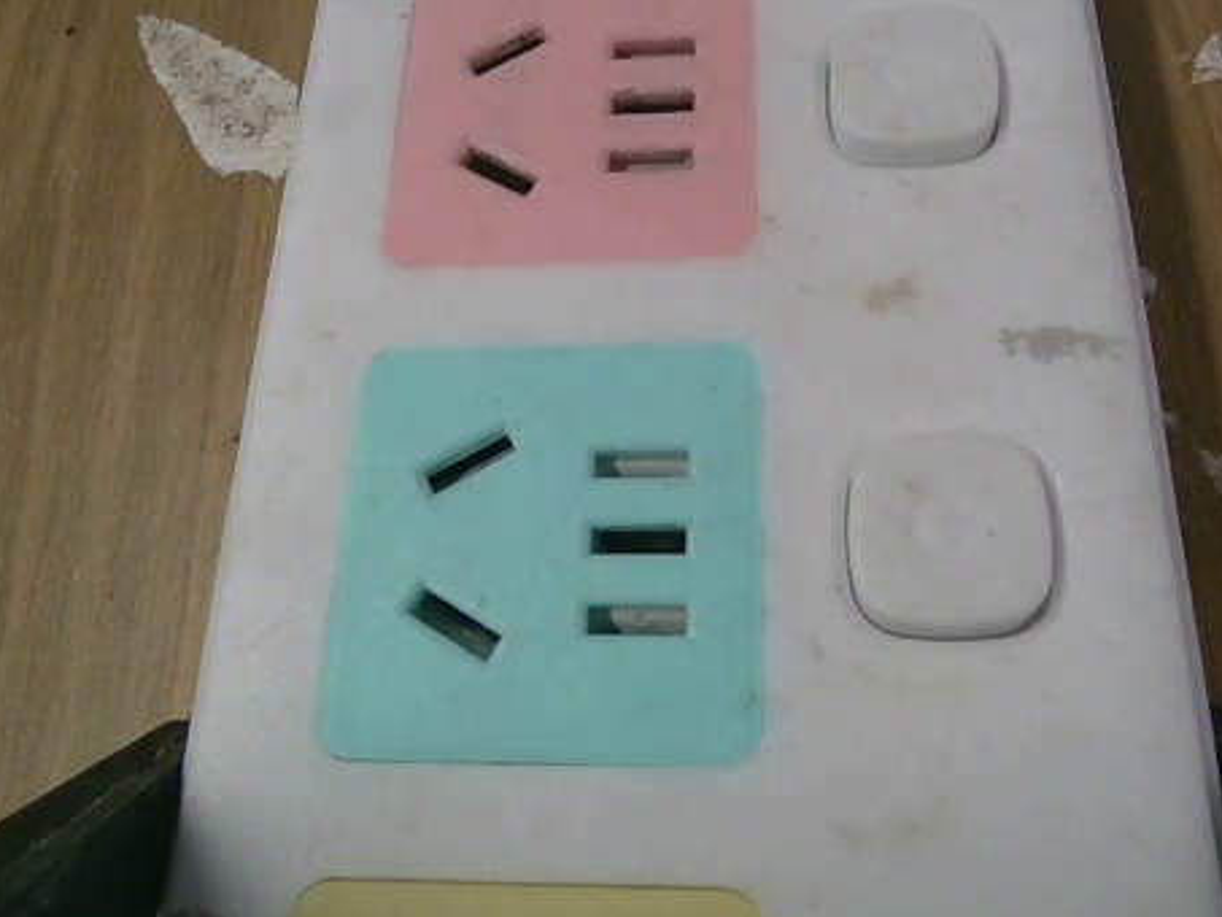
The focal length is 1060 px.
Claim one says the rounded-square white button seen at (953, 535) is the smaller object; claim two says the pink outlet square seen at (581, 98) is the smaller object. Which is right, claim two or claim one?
Claim one

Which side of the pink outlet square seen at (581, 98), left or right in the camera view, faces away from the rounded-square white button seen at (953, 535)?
Left

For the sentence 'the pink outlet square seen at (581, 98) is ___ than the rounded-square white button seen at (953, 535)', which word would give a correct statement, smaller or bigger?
Bigger

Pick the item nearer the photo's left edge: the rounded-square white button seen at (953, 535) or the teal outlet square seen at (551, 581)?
The teal outlet square

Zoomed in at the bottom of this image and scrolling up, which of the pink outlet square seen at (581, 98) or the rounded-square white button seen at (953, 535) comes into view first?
The rounded-square white button

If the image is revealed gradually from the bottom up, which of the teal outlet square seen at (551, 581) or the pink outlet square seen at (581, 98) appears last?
The pink outlet square

